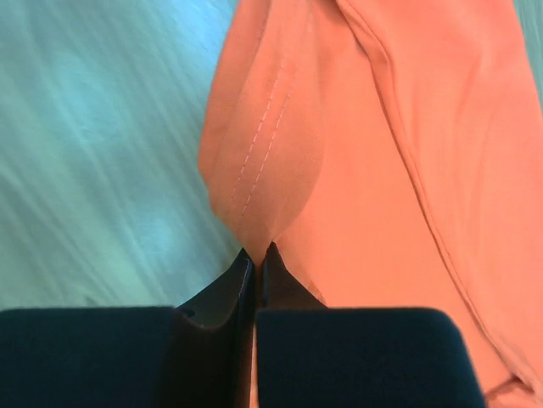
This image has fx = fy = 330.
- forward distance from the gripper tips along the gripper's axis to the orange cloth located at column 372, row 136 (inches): 3
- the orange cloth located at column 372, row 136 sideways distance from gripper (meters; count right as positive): 0.07
